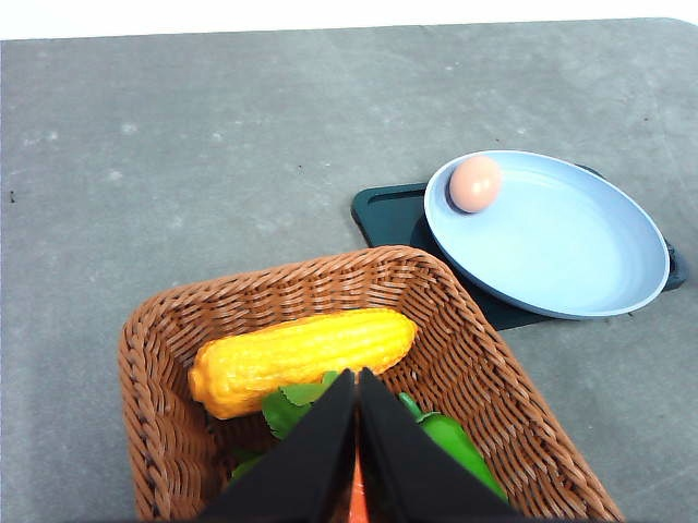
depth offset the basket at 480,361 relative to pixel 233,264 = -96 mm.
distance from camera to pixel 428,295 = 323 mm.
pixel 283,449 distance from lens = 86 mm.
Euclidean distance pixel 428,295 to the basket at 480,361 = 56 mm.
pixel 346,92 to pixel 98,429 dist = 444 mm.
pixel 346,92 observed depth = 588 mm.
